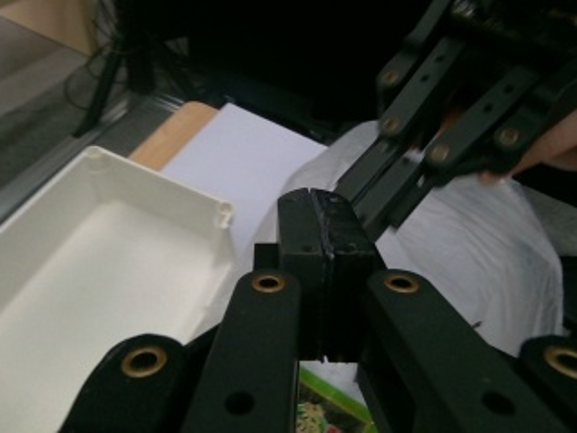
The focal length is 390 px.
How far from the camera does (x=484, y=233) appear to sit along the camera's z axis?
1.859 feet

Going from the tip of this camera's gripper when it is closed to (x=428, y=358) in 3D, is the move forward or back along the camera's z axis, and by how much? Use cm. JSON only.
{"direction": "back", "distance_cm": 5.8}

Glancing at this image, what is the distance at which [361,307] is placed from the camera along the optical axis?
3.16 inches

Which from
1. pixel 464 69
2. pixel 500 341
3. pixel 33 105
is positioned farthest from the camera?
pixel 33 105

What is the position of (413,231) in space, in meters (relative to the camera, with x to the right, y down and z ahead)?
(0.173, 0.021, 0.551)

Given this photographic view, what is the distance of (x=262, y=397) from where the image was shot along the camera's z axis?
4.8cm

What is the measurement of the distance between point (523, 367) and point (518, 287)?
54.4 cm

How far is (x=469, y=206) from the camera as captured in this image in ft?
1.94

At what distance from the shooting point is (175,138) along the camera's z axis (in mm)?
612

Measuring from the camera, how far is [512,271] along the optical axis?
1.764 feet

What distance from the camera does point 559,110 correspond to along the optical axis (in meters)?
0.16

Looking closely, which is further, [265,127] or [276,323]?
[265,127]

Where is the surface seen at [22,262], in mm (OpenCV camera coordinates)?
(-283, 49, 401)

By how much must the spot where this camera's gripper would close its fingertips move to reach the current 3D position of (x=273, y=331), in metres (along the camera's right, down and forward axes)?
(-0.007, 0.016, -0.051)

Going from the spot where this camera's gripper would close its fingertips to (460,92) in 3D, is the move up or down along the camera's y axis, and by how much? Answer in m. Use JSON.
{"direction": "up", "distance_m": 0.063}

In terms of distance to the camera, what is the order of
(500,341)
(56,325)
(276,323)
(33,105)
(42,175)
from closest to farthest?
(276,323)
(56,325)
(500,341)
(42,175)
(33,105)

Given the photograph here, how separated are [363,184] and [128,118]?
0.68 metres

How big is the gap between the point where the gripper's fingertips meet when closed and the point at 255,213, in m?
0.43

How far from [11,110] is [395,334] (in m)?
1.86

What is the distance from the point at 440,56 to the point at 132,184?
391mm

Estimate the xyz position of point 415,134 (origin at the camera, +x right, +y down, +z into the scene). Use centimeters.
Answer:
(5.9, -3.8, 18.6)

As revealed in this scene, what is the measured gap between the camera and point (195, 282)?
0.46 metres

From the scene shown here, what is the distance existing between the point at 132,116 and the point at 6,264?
0.44 meters

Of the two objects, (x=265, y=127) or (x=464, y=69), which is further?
(x=265, y=127)

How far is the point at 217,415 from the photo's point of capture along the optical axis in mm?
45

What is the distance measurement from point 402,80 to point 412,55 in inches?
0.53

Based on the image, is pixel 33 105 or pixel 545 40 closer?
pixel 545 40
